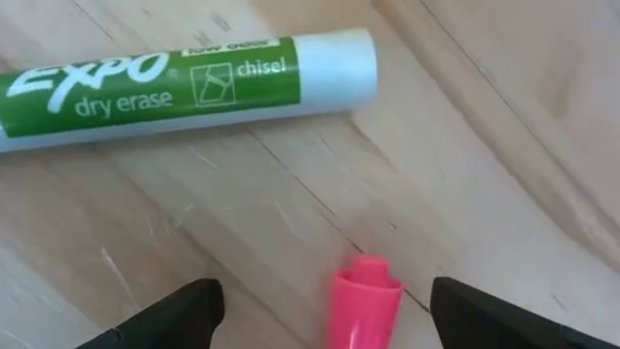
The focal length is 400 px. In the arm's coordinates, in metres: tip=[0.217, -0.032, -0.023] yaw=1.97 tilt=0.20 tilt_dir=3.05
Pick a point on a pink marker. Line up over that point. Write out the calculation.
Pink marker: pixel (368, 292)
Spot straight below the gripper: (321, 290)
Error right in the picture ~ 0.007 m
Error up in the picture ~ 0.006 m
Picture right, in the arm's axes = (cos(yaw), sin(yaw)) = (cos(1.97), sin(1.97)) = (-0.389, 0.921)
Picture up, in the arm's axes = (-sin(yaw), cos(yaw)) = (-0.921, -0.389)
Move = error right * picture right + error up * picture up = 0.007 * (-0.389, 0.921) + 0.006 * (-0.921, -0.389) = (-0.008, 0.004) m
New position = tip + move = (0.217, -0.032) + (-0.008, 0.004) = (0.209, -0.028) m
Length of the move = sqrt((-0.008)**2 + 0.004**2) = 0.009 m
Lined up before moving (within 0.02 m)? 0.009 < 0.02, so yes
